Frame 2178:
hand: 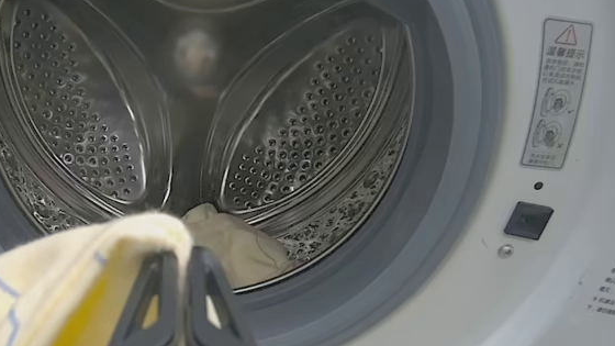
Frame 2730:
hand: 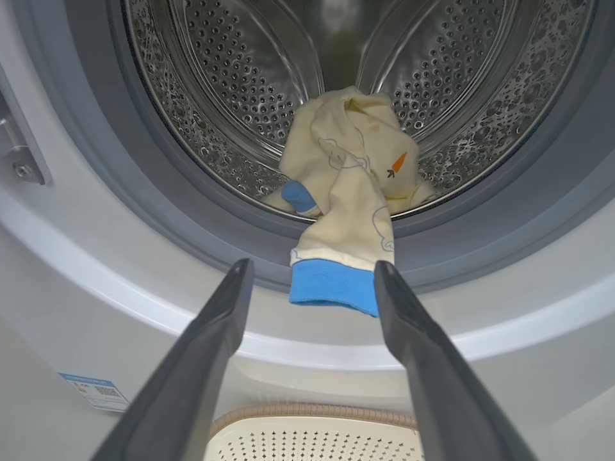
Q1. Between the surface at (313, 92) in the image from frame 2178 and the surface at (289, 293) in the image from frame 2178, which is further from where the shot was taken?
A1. The surface at (313, 92) in the image from frame 2178.

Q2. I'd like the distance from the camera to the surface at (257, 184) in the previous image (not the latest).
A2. 698 mm.

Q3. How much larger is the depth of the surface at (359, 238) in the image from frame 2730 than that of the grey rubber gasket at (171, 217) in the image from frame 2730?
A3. 37 mm.

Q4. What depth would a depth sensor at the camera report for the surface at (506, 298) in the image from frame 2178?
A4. 368 mm.

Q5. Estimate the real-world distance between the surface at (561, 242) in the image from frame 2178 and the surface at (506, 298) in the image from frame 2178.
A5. 47 mm.

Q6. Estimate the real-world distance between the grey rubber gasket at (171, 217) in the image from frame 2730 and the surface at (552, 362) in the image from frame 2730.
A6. 332 mm.

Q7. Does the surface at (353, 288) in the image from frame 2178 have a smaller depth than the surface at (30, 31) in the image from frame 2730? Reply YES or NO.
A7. NO.

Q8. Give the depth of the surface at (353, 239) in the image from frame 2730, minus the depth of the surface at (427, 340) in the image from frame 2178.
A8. -139 mm.

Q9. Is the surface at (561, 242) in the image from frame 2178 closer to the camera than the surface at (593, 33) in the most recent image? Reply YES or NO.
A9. NO.

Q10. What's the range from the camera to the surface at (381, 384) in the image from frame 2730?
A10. 304 mm.

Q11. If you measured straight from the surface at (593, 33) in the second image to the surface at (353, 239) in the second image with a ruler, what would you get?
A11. 199 mm.

